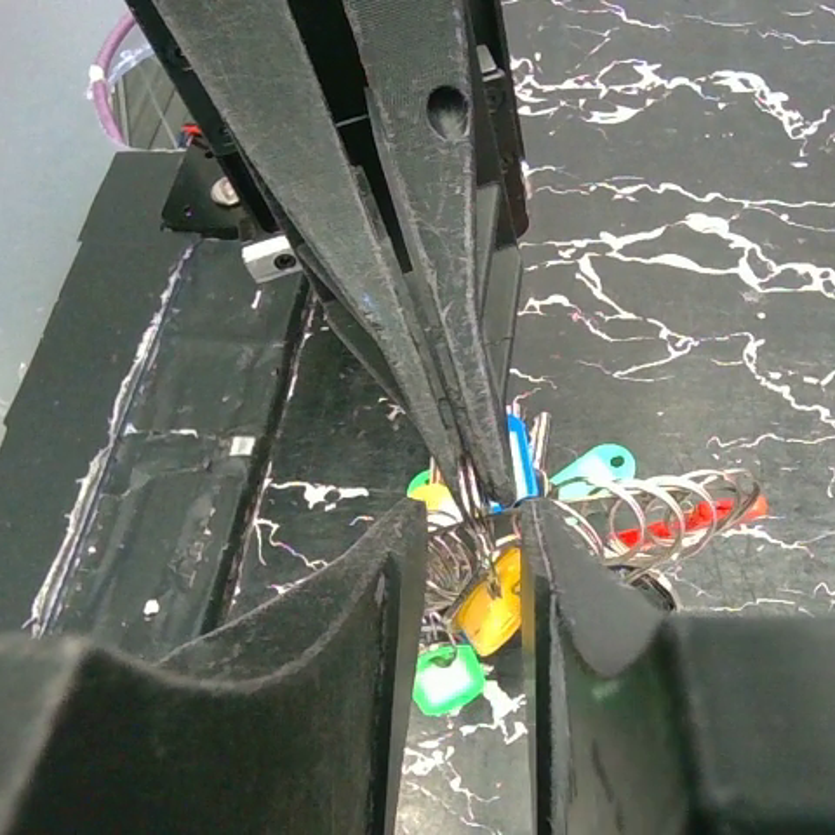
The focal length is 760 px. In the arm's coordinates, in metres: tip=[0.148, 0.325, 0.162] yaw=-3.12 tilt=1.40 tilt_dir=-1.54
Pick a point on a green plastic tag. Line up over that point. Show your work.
Green plastic tag: at (449, 668)
Where the gripper would land: (504, 672)
Error right in the image: about -0.019 m
Error up in the image: about 0.000 m
Image right, in the arm's axes = (cos(yaw), sin(yaw)) = (cos(-3.12), sin(-3.12)) = (-1.000, -0.022)
Image up, in the arm's axes = (-sin(yaw), cos(yaw)) = (0.022, -1.000)
Move = error right * image right + error up * image up = -0.019 * (-1.000, -0.022) + 0.000 * (0.022, -1.000) = (0.019, 0.000) m
New position = tip + move = (0.148, 0.325) + (0.019, 0.000) = (0.167, 0.325) m
Length of the move = sqrt(0.019^2 + 0.000^2) = 0.019 m
Lined up already (within 0.02 m)? 0.019 < 0.02, so yes
